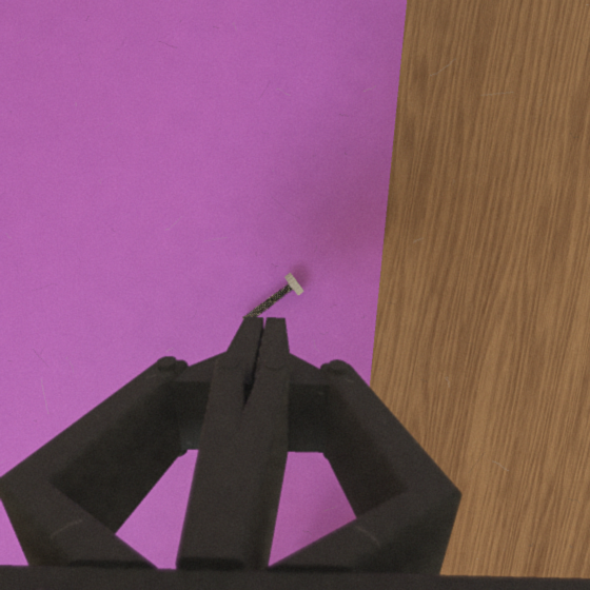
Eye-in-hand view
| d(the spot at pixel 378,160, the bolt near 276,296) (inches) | 3 |
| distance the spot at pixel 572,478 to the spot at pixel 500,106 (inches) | 8 |
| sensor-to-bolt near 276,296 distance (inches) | 7 |
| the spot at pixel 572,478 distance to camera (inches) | 7 |
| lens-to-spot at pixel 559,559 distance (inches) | 7 |
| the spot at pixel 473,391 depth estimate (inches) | 7 |
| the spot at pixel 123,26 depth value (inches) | 7 |
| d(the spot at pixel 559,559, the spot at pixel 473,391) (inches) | 4 |
